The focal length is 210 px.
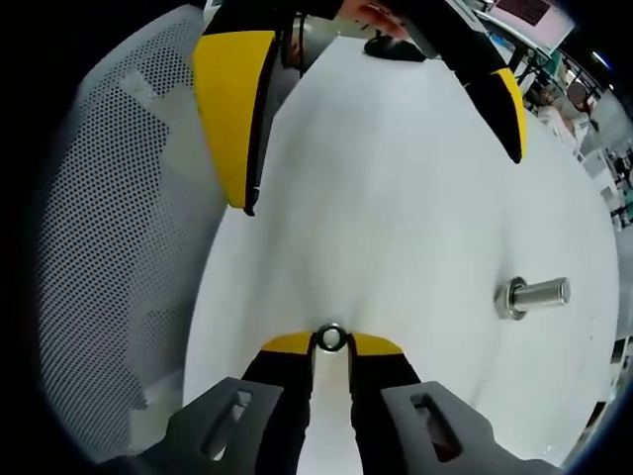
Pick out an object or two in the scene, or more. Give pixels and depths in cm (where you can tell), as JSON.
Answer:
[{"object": "small washer", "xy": [332, 336], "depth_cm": 12.1}, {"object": "large bolt", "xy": [536, 294]}]

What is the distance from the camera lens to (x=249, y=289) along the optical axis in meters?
0.132

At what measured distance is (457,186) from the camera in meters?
0.153

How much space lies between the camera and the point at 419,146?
16.5 cm

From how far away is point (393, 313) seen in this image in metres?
0.125

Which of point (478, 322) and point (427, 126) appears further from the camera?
point (427, 126)

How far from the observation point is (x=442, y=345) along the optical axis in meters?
0.116

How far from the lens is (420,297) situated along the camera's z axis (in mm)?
127

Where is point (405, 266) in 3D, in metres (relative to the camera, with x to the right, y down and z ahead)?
(0.055, 0.017, 0.134)

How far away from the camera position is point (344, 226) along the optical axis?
0.143 m

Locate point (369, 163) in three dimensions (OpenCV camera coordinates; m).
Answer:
(0.037, -0.063, 0.158)

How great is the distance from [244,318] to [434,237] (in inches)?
5.71

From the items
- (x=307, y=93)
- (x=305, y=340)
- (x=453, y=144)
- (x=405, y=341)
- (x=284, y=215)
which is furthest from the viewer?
(x=307, y=93)

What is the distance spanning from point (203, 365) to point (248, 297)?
0.067 metres

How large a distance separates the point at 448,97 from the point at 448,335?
28.6 cm

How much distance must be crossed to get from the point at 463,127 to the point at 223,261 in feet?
0.922

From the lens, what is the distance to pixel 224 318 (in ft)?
0.413

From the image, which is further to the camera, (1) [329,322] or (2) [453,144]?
(2) [453,144]
